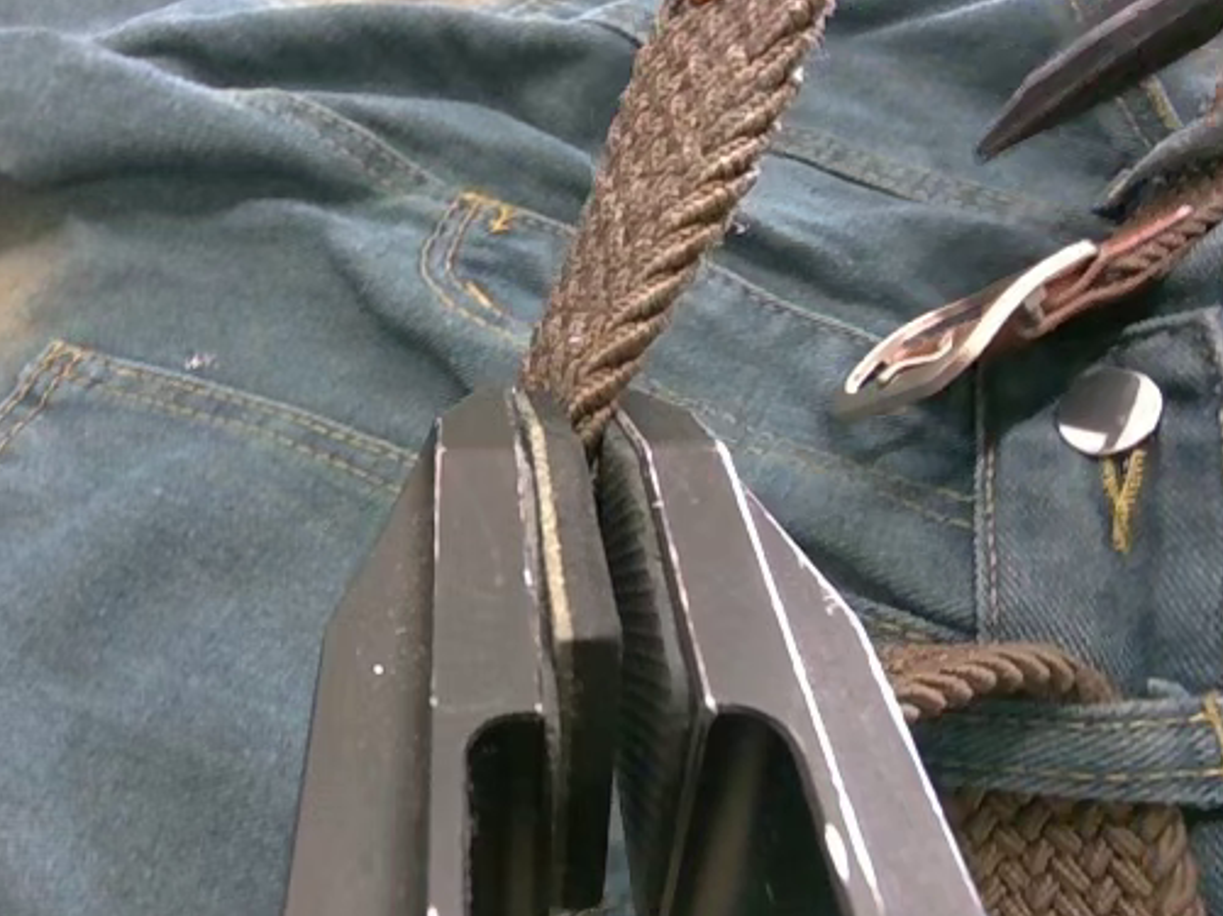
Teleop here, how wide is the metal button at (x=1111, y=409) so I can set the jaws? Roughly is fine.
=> approx. 18mm
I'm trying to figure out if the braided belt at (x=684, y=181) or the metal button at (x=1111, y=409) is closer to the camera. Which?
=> the braided belt
